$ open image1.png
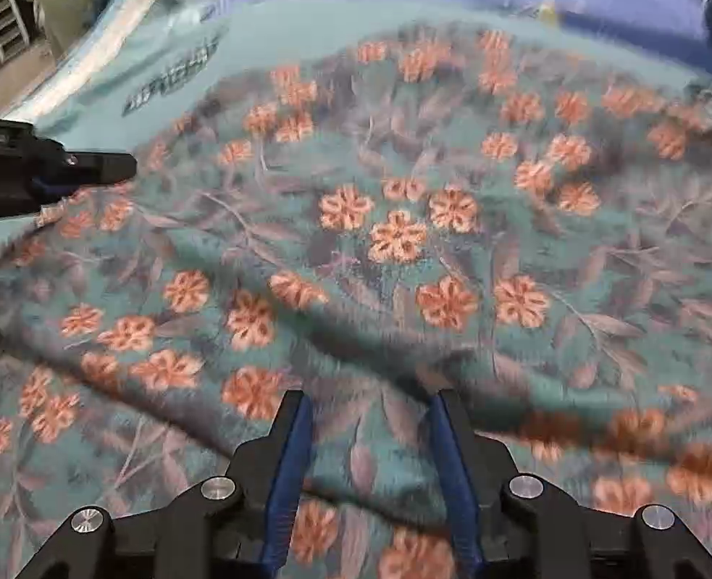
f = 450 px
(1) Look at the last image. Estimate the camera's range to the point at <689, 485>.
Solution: Somewhere near 9 cm.
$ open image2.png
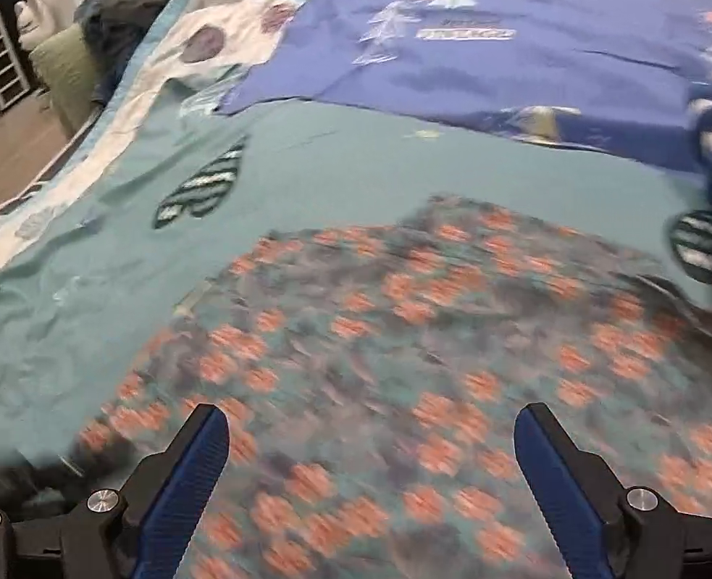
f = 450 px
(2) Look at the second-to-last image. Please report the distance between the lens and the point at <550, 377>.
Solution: Depth: 11 cm.
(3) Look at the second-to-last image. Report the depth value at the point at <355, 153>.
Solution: That's 18 cm.
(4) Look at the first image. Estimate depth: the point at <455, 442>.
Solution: 9 cm.
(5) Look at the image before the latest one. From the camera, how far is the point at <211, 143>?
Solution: The depth is 21 cm.
